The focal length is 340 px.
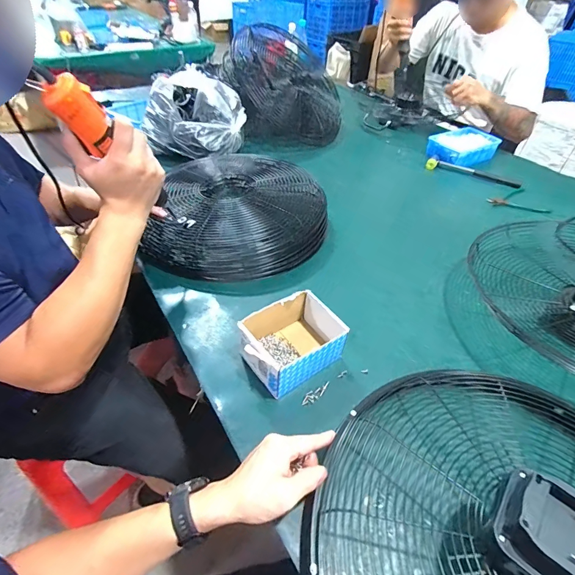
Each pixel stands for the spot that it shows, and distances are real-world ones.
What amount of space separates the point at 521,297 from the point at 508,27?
1.012 meters

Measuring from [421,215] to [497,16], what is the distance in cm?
71.9

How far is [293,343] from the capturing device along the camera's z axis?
21.90 inches

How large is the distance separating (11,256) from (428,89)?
56.92 inches

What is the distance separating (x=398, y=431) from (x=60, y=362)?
17.89 inches

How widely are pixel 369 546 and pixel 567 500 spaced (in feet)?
0.650

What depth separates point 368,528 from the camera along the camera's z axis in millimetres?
391

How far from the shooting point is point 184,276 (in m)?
0.652

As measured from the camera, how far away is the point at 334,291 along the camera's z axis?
0.657 meters

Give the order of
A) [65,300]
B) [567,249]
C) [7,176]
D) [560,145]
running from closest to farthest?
[65,300] → [7,176] → [567,249] → [560,145]

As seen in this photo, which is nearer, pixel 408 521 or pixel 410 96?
pixel 408 521

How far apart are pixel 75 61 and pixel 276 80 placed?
5.239ft

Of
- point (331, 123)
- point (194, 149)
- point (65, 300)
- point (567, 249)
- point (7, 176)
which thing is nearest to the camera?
point (65, 300)

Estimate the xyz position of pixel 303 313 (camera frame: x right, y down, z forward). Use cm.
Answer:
(2.7, 4.4, 58.9)

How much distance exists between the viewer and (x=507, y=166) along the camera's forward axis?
105.9 centimetres

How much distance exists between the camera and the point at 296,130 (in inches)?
44.33

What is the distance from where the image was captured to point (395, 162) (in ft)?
3.448

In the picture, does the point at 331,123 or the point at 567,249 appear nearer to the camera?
the point at 567,249

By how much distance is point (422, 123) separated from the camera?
118.6 centimetres

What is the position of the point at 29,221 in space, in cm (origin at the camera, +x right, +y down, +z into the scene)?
(-45.1, -11.5, 60.1)

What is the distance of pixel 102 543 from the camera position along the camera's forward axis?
341mm

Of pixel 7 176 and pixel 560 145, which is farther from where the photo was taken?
pixel 560 145

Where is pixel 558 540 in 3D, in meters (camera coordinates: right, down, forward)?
(0.225, 0.210, 0.289)
